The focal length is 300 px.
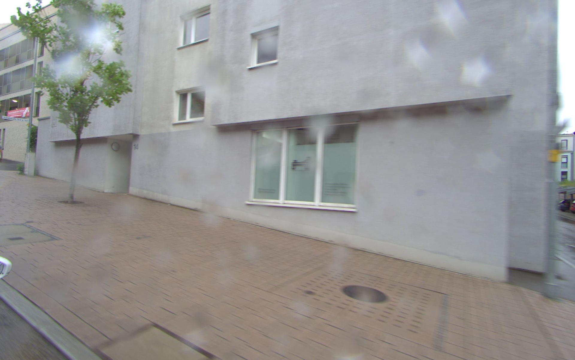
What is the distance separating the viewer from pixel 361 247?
715 centimetres

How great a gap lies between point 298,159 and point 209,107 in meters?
3.85

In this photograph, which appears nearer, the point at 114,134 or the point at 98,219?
the point at 98,219

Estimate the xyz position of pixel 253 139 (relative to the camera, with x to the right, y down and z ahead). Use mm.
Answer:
(-1101, -1431, 9104)

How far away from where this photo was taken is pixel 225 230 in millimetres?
7586

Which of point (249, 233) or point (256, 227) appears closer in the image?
point (249, 233)

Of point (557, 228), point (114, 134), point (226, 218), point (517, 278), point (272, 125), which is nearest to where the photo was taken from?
point (557, 228)

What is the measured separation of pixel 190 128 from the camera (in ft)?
34.3

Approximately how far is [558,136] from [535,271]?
186 inches

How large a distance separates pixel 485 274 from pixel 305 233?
4.06 metres

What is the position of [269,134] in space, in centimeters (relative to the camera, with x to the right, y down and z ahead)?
(-73, -189, 1093)

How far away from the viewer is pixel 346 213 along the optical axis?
7391mm

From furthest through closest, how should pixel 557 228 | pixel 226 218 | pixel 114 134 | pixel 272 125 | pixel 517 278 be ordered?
pixel 114 134 → pixel 226 218 → pixel 272 125 → pixel 517 278 → pixel 557 228

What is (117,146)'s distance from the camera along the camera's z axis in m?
13.4

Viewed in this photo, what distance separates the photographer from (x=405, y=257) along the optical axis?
6642mm

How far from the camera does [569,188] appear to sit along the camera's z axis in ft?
93.9

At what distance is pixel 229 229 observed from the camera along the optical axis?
775cm

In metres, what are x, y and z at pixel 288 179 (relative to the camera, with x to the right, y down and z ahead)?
(-0.02, -0.24, 8.51)

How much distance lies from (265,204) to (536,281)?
6.95 m

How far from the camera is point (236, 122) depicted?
899 cm

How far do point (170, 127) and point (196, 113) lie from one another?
1.55 meters

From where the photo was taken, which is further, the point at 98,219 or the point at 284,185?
the point at 284,185

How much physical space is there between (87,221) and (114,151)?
25.5 feet
